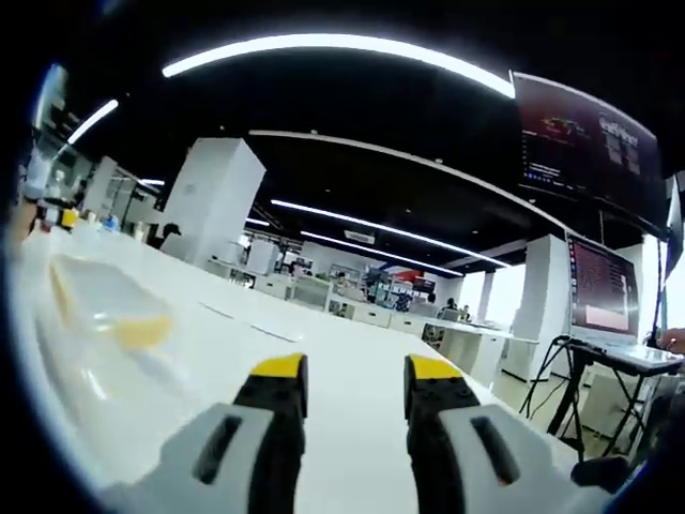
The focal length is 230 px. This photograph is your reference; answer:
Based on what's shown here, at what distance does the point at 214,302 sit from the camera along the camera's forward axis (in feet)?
1.847

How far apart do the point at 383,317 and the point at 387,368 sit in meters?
1.949

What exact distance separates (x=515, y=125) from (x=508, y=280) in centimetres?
400.5

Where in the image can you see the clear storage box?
(102, 321)

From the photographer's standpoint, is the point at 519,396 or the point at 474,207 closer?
the point at 519,396

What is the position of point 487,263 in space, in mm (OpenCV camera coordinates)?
(3164, 110, 4764)

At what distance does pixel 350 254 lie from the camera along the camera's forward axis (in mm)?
4829

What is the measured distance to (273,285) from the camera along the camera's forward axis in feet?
7.982

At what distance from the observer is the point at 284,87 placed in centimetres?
195.3

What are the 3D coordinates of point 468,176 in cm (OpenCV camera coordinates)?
(141.3, -104.4, 244.5)

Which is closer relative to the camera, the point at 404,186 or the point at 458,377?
the point at 458,377

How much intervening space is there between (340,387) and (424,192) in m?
3.510

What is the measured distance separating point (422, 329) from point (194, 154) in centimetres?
423.4

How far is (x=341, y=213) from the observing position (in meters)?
4.729

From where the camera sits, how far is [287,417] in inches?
2.37

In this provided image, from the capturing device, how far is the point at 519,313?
10.690 feet

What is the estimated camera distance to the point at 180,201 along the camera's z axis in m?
2.572

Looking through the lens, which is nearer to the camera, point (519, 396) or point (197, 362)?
point (197, 362)
